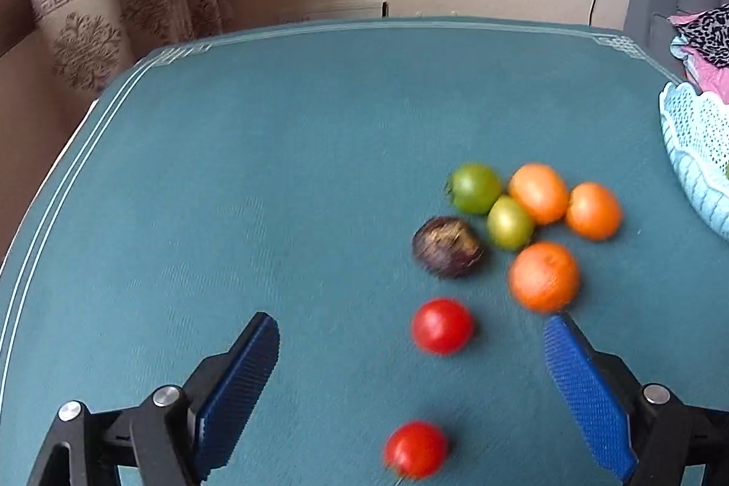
Camera distance of the light blue lattice basket? Approx. 30.7 cm.
Camera distance of the dark wrinkled fruit? Approx. 20.8 cm.
From this vantage point, how far off is the table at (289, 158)? Approx. 27.8 cm.
4.8 cm of clearance, enough for the dark wrinkled fruit? True or false? True.
Please estimate how far the table lies from the dark wrinkled fruit at (448, 246). Approx. 14.6 cm.
